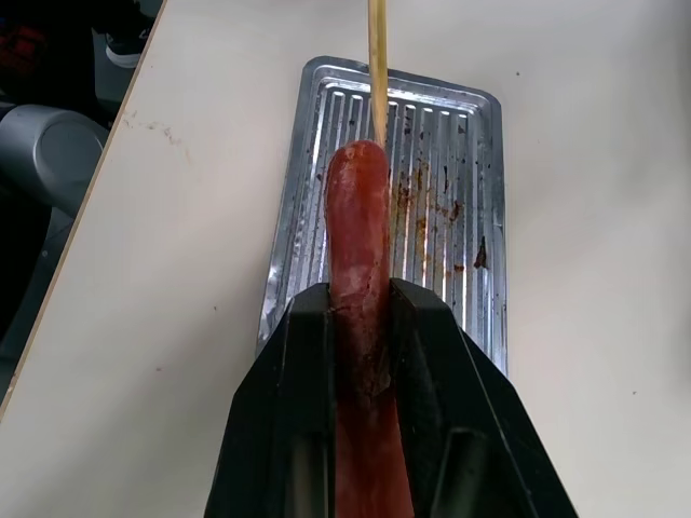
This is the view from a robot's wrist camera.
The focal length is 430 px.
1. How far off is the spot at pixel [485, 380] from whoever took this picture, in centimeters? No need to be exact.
7 centimeters.
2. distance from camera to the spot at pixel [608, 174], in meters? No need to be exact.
0.29 meters.
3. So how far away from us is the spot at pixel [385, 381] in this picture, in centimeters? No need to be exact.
9 centimeters.
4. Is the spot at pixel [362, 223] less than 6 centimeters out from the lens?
No.
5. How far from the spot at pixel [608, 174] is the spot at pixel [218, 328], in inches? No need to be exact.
11 inches.
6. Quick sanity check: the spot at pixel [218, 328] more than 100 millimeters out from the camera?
Yes.
